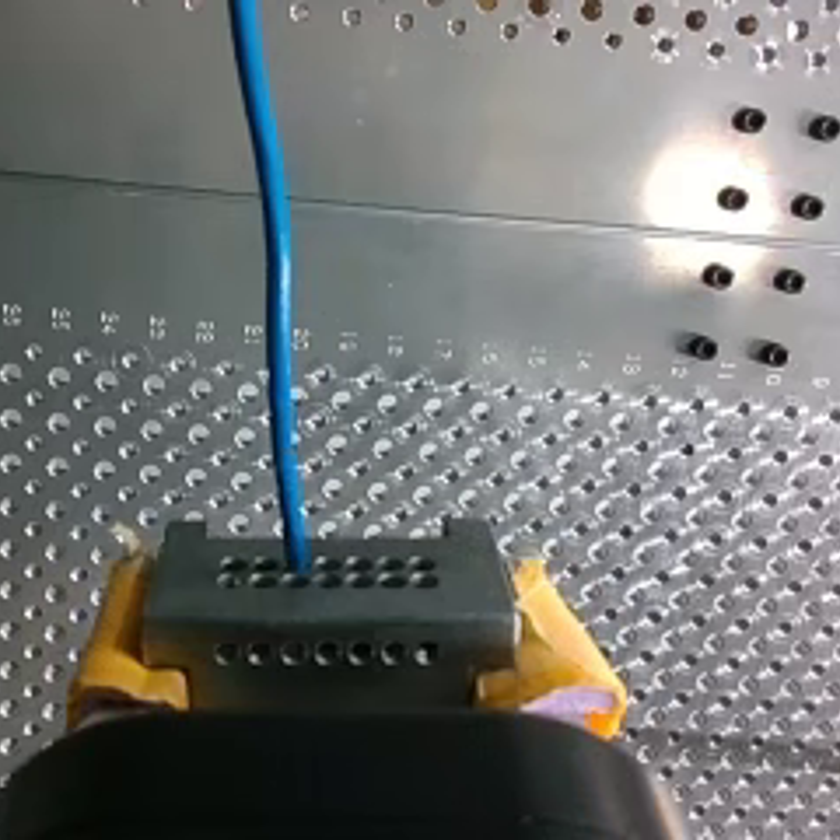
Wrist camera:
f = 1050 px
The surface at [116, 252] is 0.0 centimeters above the tabletop.
